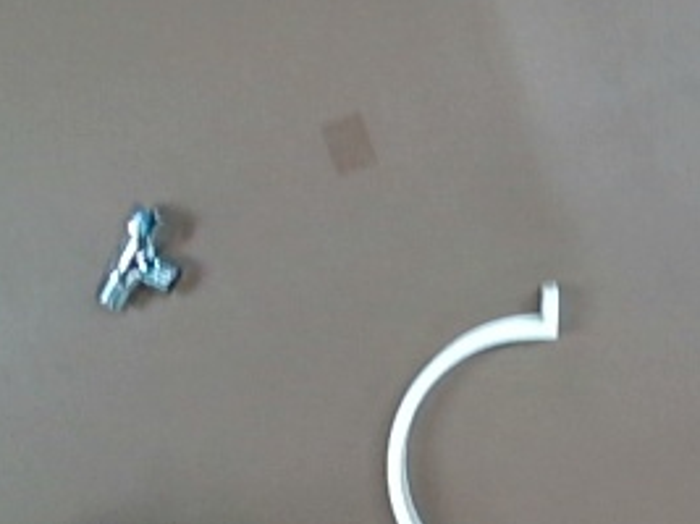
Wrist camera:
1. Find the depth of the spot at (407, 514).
Looks like 0.543 meters.
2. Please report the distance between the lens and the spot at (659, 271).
The spot at (659, 271) sits about 0.545 meters away.
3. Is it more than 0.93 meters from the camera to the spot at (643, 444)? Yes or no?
No.
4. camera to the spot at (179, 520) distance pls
Roughly 0.582 meters from the viewpoint.
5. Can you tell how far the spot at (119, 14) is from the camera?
0.592 meters or so.
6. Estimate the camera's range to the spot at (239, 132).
Somewhere near 0.581 meters.
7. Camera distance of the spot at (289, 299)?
Depth: 0.575 meters.
